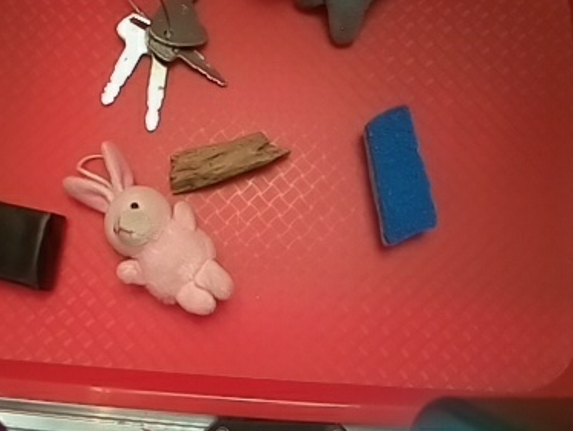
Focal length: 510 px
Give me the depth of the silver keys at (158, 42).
29.6 cm
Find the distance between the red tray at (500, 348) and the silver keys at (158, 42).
26.5 cm
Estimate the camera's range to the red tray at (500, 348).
30.1 cm
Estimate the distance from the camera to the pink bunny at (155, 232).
25.0 cm
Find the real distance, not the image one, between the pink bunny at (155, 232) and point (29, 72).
13.2 cm
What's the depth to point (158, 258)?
24.8 cm
